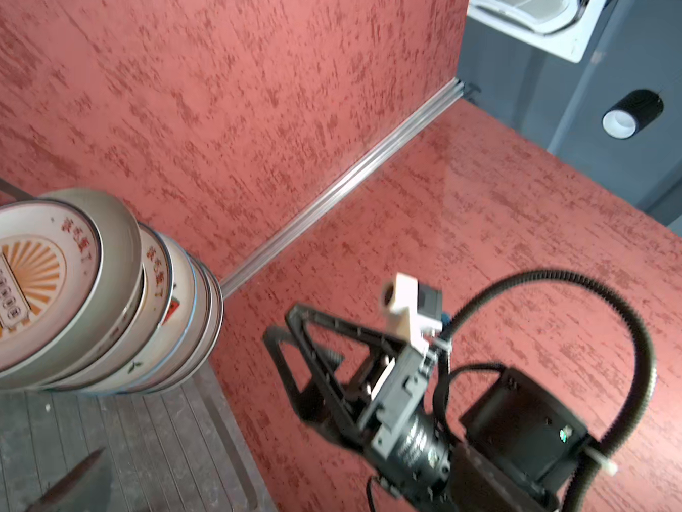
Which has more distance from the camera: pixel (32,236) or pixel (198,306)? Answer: pixel (198,306)
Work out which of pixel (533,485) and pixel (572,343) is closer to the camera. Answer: pixel (533,485)
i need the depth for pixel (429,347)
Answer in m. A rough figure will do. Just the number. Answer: 0.28
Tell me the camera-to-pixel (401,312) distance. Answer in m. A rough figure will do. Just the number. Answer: 0.29
